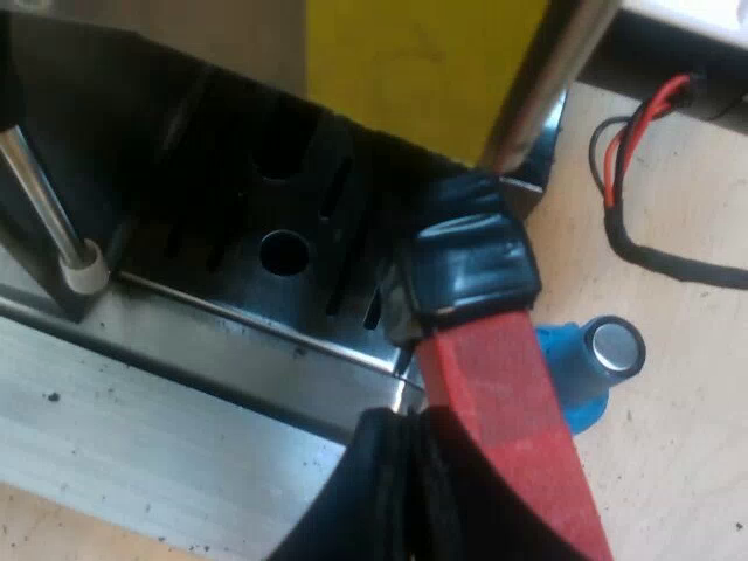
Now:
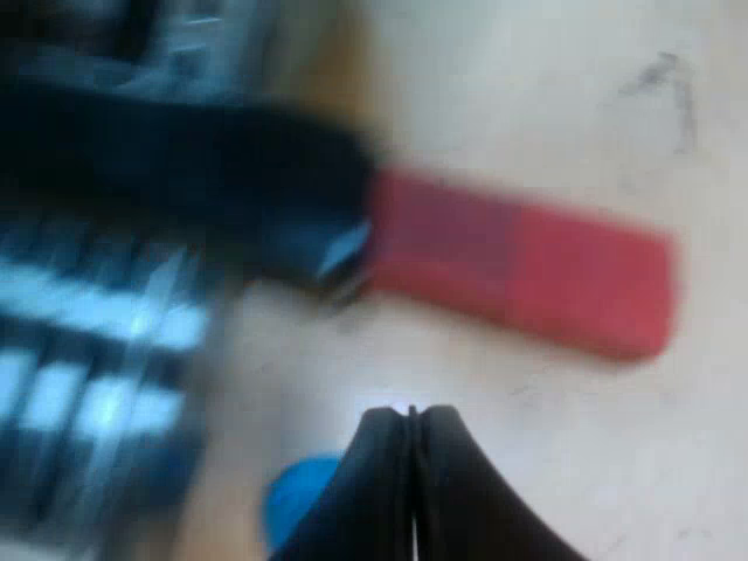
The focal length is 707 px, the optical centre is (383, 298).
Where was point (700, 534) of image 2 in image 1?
out of view
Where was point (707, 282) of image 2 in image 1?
out of view
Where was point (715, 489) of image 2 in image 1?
out of view
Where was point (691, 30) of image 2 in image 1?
out of view
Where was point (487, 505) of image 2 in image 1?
on the gripper
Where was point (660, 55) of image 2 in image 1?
out of view
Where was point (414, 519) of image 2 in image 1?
on the gripper
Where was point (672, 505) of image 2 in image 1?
out of view
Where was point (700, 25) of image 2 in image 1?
out of view
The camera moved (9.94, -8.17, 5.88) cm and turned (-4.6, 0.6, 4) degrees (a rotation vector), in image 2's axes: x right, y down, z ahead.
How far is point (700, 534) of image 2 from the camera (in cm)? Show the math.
In image 1: out of view, so can't triangulate
Depth by eye ≈ 29.5 cm
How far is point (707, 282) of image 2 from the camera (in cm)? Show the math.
In image 1: out of view, so can't triangulate
Depth by eye ≈ 32.5 cm
